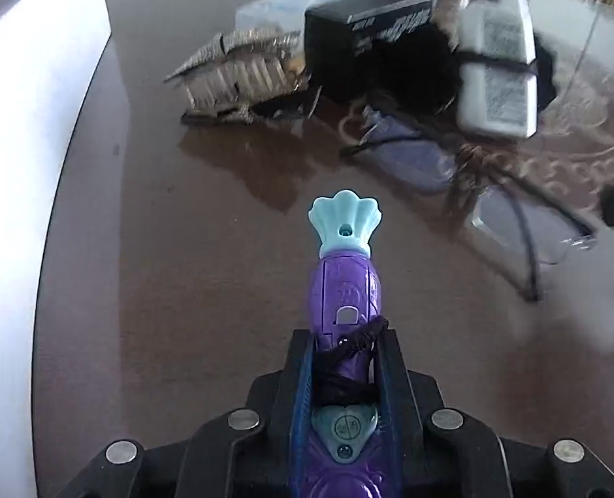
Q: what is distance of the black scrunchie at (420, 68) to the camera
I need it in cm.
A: 20.3
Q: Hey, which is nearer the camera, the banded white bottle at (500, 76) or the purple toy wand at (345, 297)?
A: purple toy wand
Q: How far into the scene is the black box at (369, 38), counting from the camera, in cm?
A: 21.8
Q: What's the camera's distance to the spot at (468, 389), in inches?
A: 5.3
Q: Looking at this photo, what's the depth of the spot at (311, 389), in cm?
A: 10.0
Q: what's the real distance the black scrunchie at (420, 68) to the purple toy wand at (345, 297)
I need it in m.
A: 0.151
